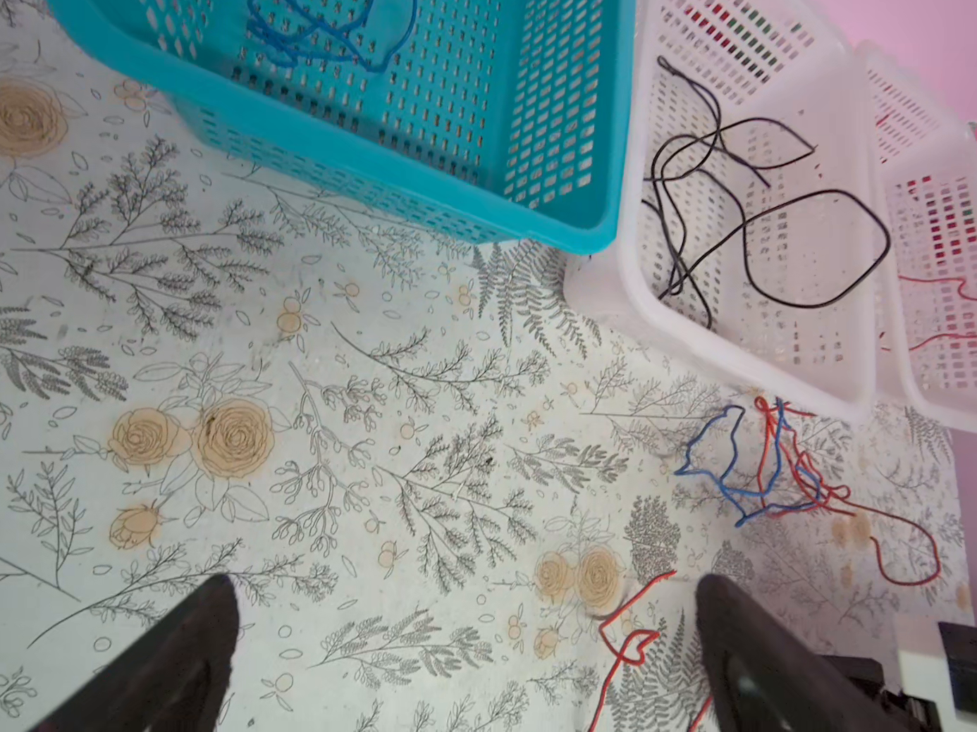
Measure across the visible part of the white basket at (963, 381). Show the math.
Physical span ≈ 35.3 cm
Edge pixels: (923, 87), (957, 428)
Span in pixels = √((957 − 923)² + (428 − 87)²) = 343 px
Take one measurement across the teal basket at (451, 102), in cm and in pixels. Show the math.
Physical span ≈ 25.6 cm
Edge pixels: (116, 70), (631, 70)
Span in pixels = 631 − 116 = 515 px
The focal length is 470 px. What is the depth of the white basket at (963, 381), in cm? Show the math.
Distance = focal length × physical span ÷ span in pixels = 470 × 35.3 ÷ 343 = 48.4 cm
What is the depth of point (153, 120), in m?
0.261
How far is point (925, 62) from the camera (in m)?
0.555
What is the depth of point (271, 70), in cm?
29.4
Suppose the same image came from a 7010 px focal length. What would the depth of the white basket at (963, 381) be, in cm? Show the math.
Distance = focal length × physical span ÷ span in pixels = 7010 × 35.3 ÷ 343 = 721.4 cm
